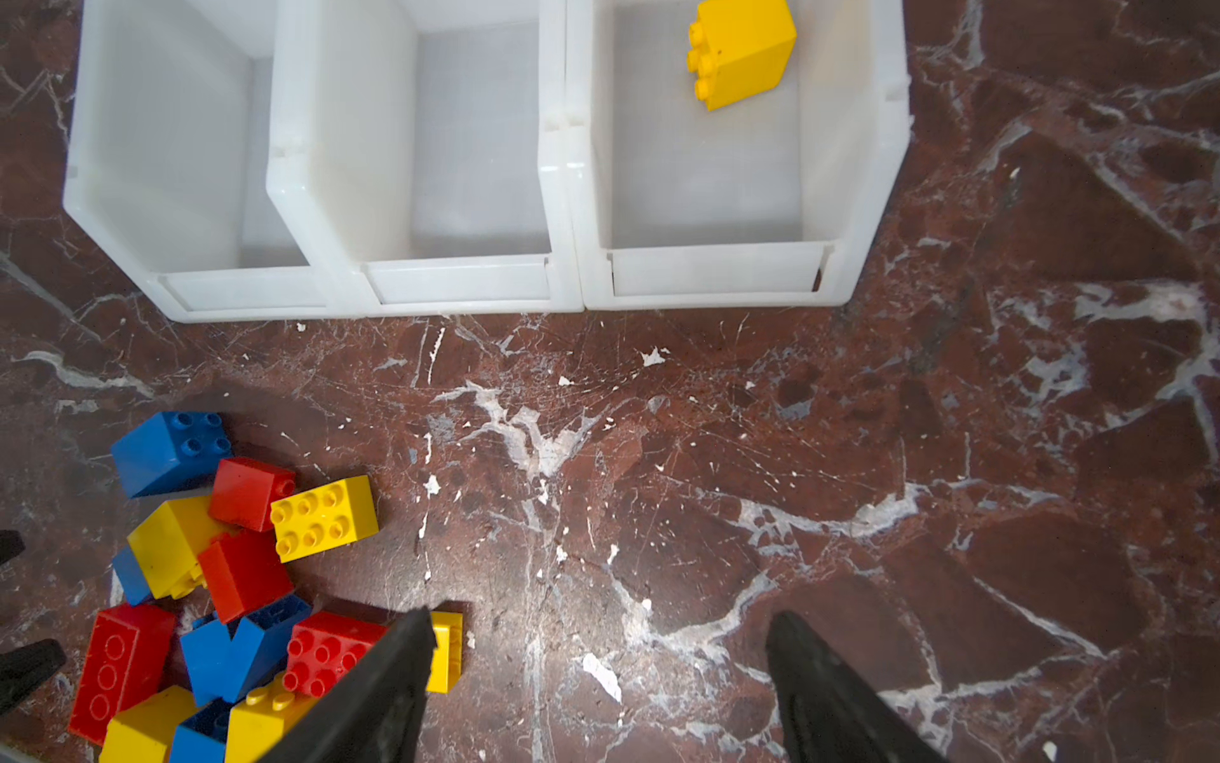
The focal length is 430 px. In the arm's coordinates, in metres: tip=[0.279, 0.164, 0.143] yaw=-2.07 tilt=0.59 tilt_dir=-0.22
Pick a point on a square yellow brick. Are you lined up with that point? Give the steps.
Square yellow brick: pixel (328, 517)
Spot straight below the gripper: (638, 512)
Error right in the picture ≈ -0.168 m
Error up in the picture ≈ -0.004 m
Picture right, in the arm's axes = (cos(yaw), sin(yaw)) = (cos(-2.07), sin(-2.07)) = (-0.479, -0.878)
Picture up, in the arm's axes = (-sin(yaw), cos(yaw)) = (0.878, -0.479)
Move = error right × picture right + error up × picture up = -0.168 × (-0.479, -0.878) + (-0.004) × (0.878, -0.479) = (0.077, 0.149) m
New position = tip + move = (0.279, 0.164) + (0.077, 0.149) = (0.356, 0.313) m
Length of the move = √(0.077² + 0.149²) = 0.168 m
Lined up (within 0.02 m)? 0.168 ≥ 0.02, so no
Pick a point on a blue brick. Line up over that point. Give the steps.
Blue brick: pixel (167, 456)
Spot straight below the gripper: (638, 512)
Error right in the picture ≈ -0.260 m
Error up in the picture ≈ 0.028 m
Picture right, in the arm's axes = (cos(yaw), sin(yaw)) = (cos(-2.07), sin(-2.07)) = (-0.479, -0.878)
Picture up, in the arm's axes = (-sin(yaw), cos(yaw)) = (0.878, -0.479)
Move = error right × picture right + error up × picture up = -0.260 × (-0.479, -0.878) + 0.028 × (0.878, -0.479) = (0.149, 0.215) m
New position = tip + move = (0.279, 0.164) + (0.149, 0.215) = (0.428, 0.379) m
Length of the move = √(0.149² + 0.215²) = 0.262 m
Lined up already (within 0.02 m)? 0.262 ≥ 0.02, so no
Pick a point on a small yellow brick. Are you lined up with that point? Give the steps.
Small yellow brick: pixel (447, 621)
Spot straight below the gripper: (638, 512)
Error right in the picture ≈ -0.102 m
Error up in the picture ≈ -0.055 m
Picture right, in the arm's axes = (cos(yaw), sin(yaw)) = (cos(-2.07), sin(-2.07)) = (-0.479, -0.878)
Picture up, in the arm's axes = (-sin(yaw), cos(yaw)) = (0.878, -0.479)
Move = error right × picture right + error up × picture up = -0.102 × (-0.479, -0.878) + (-0.055) × (0.878, -0.479) = (0.001, 0.116) m
New position = tip + move = (0.279, 0.164) + (0.001, 0.116) = (0.280, 0.280) m
Length of the move = √(0.001² + 0.116²) = 0.116 m
Lined up (within 0.02 m)? 0.116 ≥ 0.02, so no
